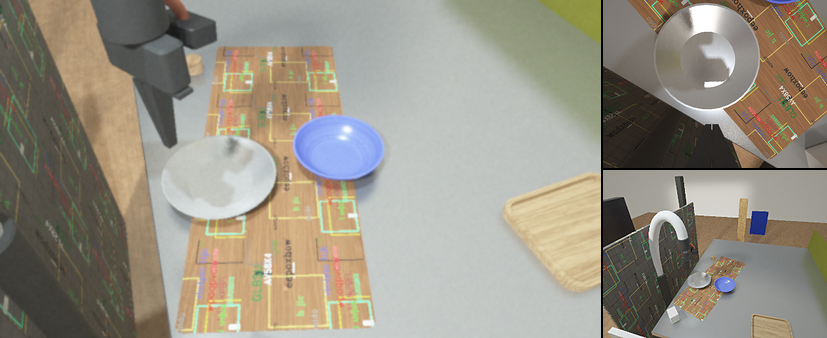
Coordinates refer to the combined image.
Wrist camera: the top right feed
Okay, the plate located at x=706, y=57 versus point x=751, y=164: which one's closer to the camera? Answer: The plate located at x=706, y=57.
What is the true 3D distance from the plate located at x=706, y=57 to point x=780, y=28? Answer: 142 mm.
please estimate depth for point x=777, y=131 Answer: 277 mm.
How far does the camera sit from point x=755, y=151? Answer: 279 mm.
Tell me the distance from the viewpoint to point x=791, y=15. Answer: 249 mm.
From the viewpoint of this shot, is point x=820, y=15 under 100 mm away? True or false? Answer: False.
